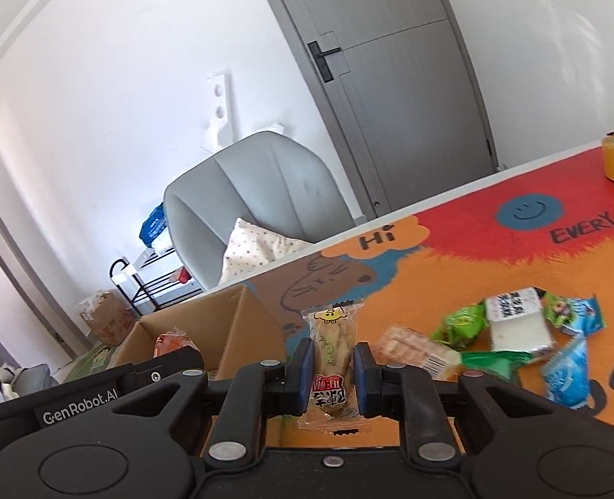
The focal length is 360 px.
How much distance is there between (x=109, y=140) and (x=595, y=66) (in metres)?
2.278

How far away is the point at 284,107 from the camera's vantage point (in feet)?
5.661

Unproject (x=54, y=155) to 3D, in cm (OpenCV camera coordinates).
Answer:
(-165.5, -62.0, 184.9)

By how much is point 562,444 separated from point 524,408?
2.2cm

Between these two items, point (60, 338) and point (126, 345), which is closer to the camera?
point (126, 345)

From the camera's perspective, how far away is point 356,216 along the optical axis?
1996 millimetres

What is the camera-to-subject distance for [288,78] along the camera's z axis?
5.416 ft

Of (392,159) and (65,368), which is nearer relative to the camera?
(392,159)

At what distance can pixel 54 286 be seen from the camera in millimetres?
2215

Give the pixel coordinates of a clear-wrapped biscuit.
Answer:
(333, 354)

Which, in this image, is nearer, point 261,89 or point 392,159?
point 261,89

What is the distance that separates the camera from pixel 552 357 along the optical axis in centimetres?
22.0

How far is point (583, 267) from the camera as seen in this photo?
272 mm

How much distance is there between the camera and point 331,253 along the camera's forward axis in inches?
20.36

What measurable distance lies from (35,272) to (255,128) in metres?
1.943

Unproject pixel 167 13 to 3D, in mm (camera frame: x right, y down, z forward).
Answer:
(-755, -1237, 1471)

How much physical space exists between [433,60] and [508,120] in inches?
19.21

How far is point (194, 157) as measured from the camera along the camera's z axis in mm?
1862

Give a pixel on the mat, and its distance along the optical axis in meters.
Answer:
(466, 253), 0.378 meters
